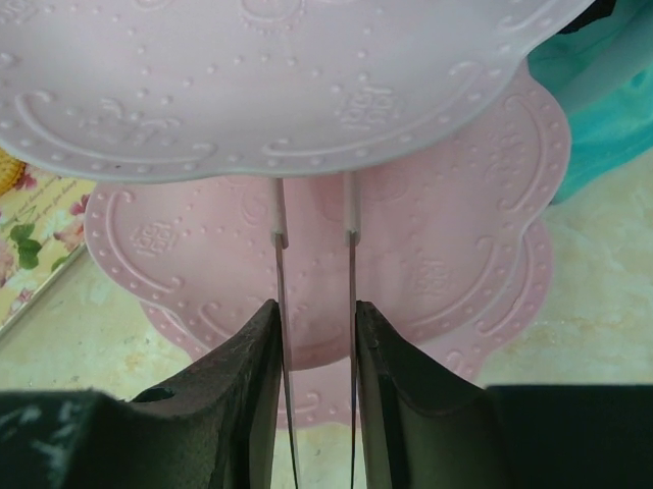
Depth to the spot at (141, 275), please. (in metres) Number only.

0.172

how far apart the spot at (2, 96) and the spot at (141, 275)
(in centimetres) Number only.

9.7

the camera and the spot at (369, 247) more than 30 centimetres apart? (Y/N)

N.

